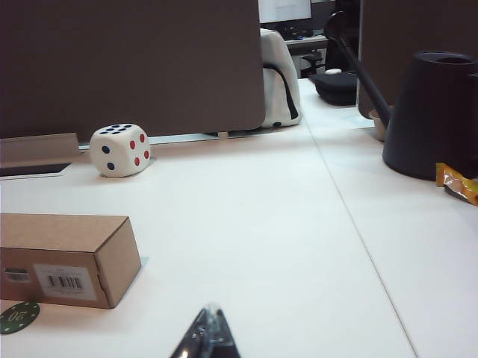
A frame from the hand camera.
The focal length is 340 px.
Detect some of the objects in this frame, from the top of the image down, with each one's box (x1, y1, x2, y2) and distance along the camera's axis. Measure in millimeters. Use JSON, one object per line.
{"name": "computer monitor", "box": [0, 0, 264, 142], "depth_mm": 701}
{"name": "computer monitor", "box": [358, 0, 478, 117], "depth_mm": 641}
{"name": "white backpack", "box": [261, 28, 302, 128], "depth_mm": 785}
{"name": "black office chair", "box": [300, 51, 326, 78], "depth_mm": 3165}
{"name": "black pouch", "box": [309, 72, 358, 105], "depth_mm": 942}
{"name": "white dice", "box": [90, 124, 151, 178], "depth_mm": 602}
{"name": "orange candy wrapper", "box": [436, 163, 478, 206], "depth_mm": 461}
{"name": "brown cardboard box", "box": [0, 213, 140, 308], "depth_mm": 311}
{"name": "green poker chip", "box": [0, 302, 40, 335], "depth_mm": 331}

